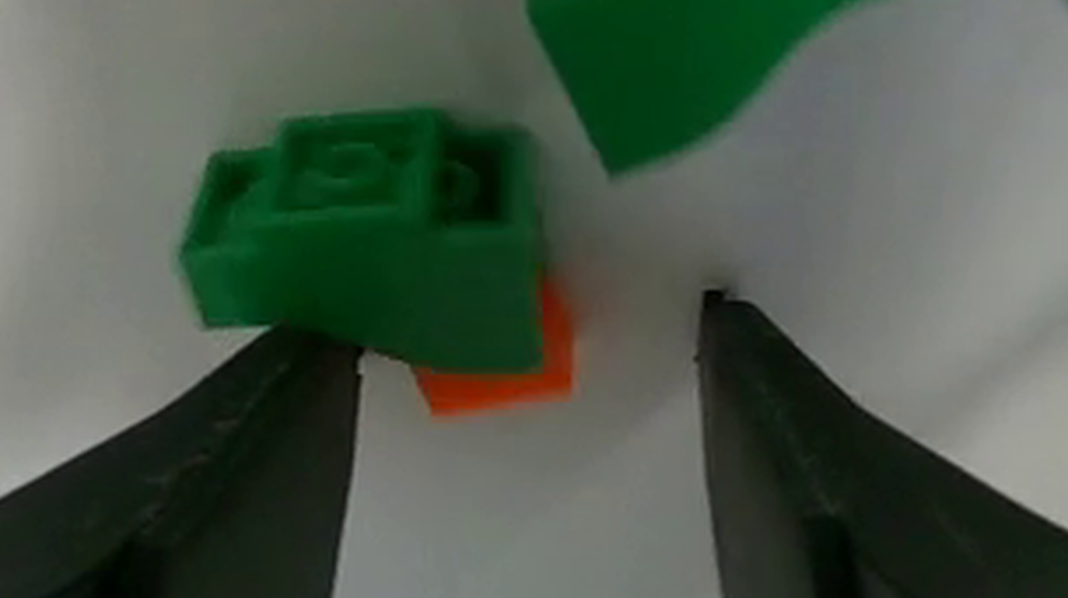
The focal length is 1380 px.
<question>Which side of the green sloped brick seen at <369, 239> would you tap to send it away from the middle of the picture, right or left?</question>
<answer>right</answer>
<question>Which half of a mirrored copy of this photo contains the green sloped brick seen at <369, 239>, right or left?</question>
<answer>right</answer>
